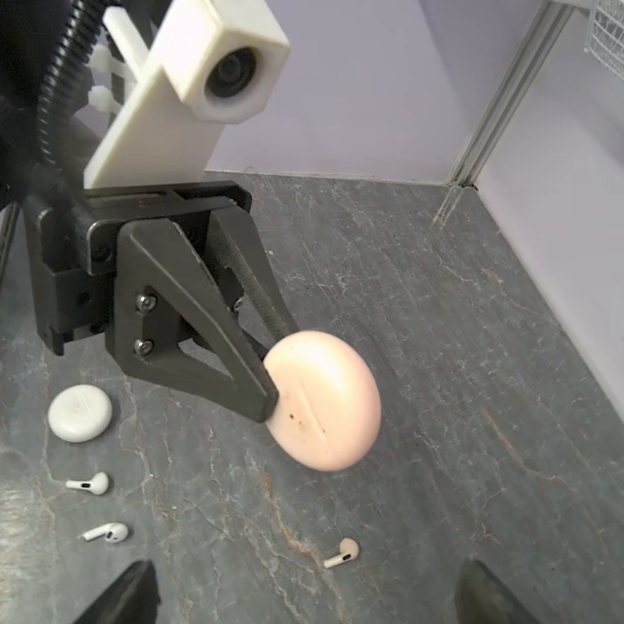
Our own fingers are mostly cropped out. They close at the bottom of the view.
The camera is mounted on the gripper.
need to line the fingers up with the white earbud at (x=349, y=548), which way, left or right? right
how far ahead along the gripper direction is the white earbud at (x=349, y=548)
Report lengths in cm. 18.5
